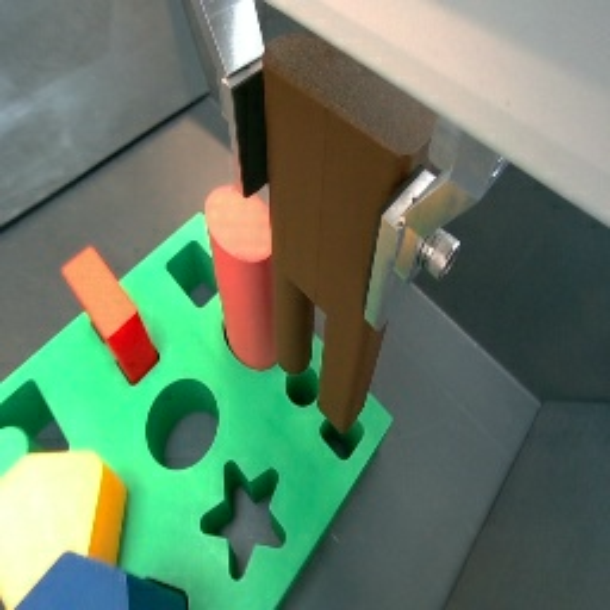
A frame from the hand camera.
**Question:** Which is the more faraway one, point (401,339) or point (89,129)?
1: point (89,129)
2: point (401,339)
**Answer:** 1

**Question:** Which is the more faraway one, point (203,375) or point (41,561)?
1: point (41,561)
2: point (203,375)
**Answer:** 2

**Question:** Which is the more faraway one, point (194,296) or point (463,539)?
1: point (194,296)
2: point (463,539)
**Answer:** 1

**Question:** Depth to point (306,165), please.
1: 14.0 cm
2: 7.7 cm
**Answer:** 1

